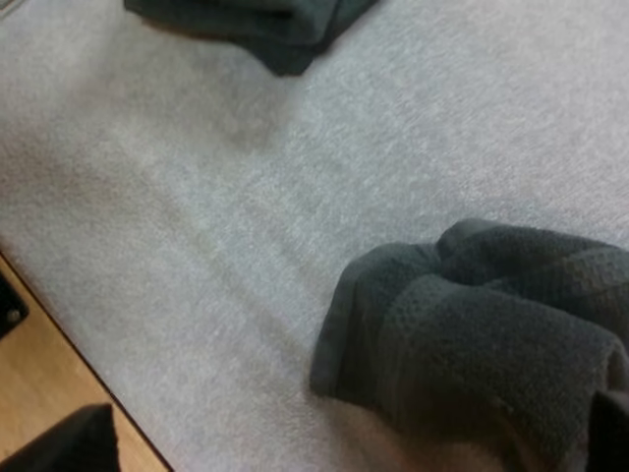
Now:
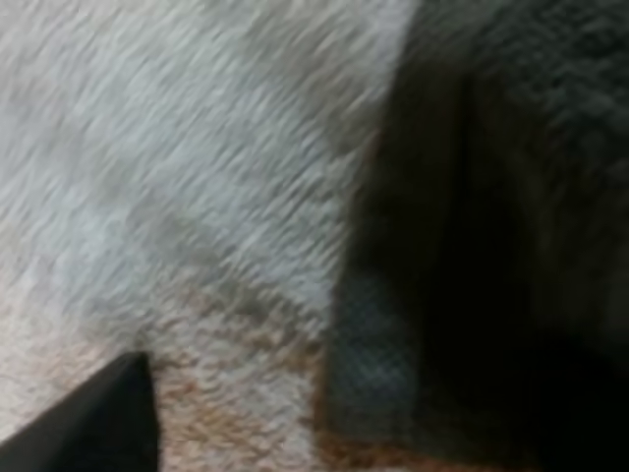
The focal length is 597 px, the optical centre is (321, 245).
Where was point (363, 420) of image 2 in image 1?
[325, 357]
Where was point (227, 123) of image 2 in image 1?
[295, 266]
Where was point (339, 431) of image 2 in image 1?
[317, 362]
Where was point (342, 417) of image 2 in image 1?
[319, 356]
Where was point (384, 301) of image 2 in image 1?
[336, 322]
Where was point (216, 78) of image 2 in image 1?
[294, 253]
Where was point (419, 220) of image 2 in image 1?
[349, 300]
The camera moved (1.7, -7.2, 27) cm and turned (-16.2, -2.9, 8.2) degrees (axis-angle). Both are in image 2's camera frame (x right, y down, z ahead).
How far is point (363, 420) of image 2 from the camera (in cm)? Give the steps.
Same point in image 1: (325, 357)
Lens distortion: small
Corrected for the turn = (325, 357) rotated by (16.2, 2.9, -8.2) degrees = (359, 183)
Disparity in y = 183 - 420 = -237 px
Pixels from centre = 183 - 245 = -62 px
Depth = (focal length * move down - pixels from centre * move ahead) / disparity = (597 * (-7.2) - (-62) * 27) / (-237) = (-4298.4 - (-1674)) / (-237) = -2624.4 / (-237) = 11.1 cm
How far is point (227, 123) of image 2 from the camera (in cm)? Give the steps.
Same point in image 1: (295, 266)
Lens distortion: small
Corrected for the turn = (295, 266) rotated by (16.2, 2.9, -8.2) degrees = (316, 96)
Disparity in x = 316 - 227 = 89 px
Pixels from centre = 316 - 321 = -5 px
Depth = (focal length * move right - pixels from centre * move ahead) / disparity = (597 * 1.7 - (-5) * 27) / 89 = (1014.9 - (-135)) / 89 = 1149.9 / 89 = 12.9 cm
